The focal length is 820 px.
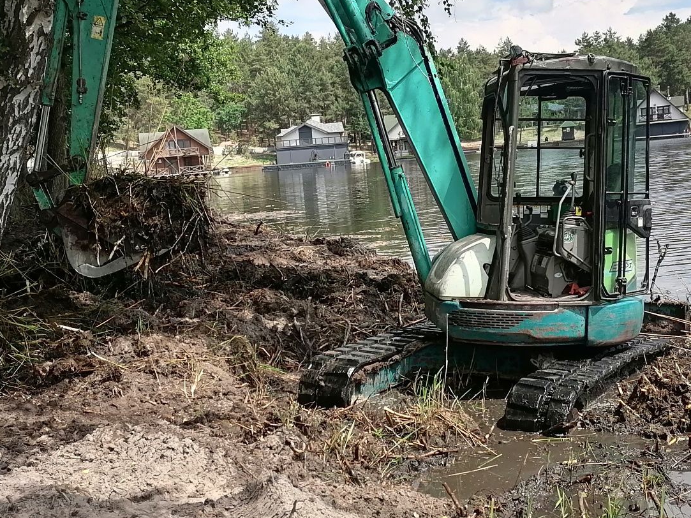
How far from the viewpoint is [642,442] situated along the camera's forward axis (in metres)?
5.57

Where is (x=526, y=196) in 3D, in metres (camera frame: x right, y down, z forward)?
(1.51, -0.52, 6.82)

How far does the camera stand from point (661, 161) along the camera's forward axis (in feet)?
140

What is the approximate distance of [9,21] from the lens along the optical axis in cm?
691

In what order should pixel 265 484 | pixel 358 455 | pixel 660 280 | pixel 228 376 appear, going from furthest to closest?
pixel 660 280 > pixel 228 376 > pixel 358 455 > pixel 265 484

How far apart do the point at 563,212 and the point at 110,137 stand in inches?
317

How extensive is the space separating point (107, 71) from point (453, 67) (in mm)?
4628

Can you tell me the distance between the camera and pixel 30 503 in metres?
4.08

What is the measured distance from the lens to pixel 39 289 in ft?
22.7

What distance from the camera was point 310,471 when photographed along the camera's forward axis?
480cm

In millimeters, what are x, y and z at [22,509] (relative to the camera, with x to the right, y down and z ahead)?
(-1573, 1221, 4009)

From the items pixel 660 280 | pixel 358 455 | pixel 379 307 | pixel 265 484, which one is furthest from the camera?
pixel 660 280

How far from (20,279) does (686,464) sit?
211 inches

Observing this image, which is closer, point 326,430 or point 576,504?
point 576,504

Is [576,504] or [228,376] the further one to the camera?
[228,376]

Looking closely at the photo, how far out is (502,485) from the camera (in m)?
4.93

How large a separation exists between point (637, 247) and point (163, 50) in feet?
29.5

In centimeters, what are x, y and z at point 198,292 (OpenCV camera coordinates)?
(-141, 32, 787)

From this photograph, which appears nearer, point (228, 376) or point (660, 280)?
point (228, 376)

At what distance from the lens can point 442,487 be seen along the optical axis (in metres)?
4.98

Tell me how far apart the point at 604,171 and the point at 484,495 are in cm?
294

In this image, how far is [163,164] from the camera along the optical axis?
26.5ft

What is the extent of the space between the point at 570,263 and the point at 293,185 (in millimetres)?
40491
